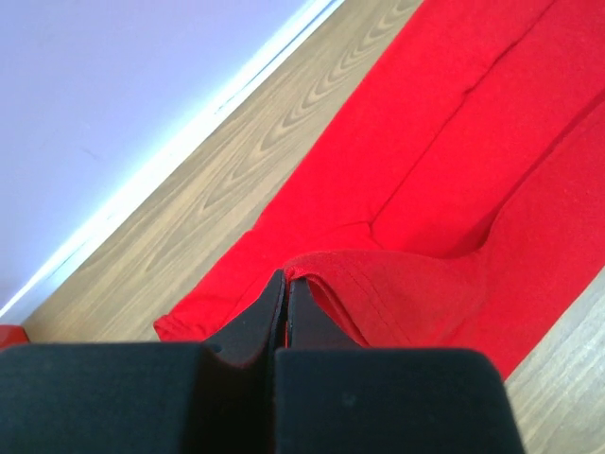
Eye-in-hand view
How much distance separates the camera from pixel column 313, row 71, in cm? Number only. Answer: 41.6
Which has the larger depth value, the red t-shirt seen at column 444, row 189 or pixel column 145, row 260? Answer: pixel column 145, row 260
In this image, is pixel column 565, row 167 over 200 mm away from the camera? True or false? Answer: True.
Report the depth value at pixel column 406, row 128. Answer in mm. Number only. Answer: 372
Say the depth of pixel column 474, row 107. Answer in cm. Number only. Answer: 36.1
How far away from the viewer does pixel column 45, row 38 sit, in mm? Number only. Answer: 279
